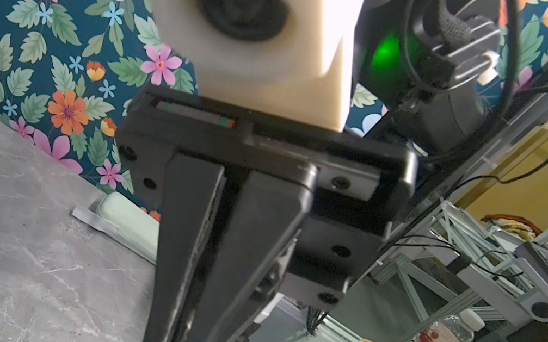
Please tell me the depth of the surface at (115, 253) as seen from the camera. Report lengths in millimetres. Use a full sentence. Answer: Measured from the camera, the surface at (115, 253) is 563 millimetres away.
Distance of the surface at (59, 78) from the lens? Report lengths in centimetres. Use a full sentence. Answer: Relative to the camera, the surface at (59, 78) sits at a depth of 66.4 centimetres.
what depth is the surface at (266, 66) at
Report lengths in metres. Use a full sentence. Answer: The camera sees the surface at (266, 66) at a depth of 0.080 metres.
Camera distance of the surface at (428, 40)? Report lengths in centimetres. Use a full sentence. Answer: The depth of the surface at (428, 40) is 21.4 centimetres.
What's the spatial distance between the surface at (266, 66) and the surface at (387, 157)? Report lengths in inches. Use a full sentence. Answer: The vector from the surface at (266, 66) to the surface at (387, 157) has a length of 2.5 inches.
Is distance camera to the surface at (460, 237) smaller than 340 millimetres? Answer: No.
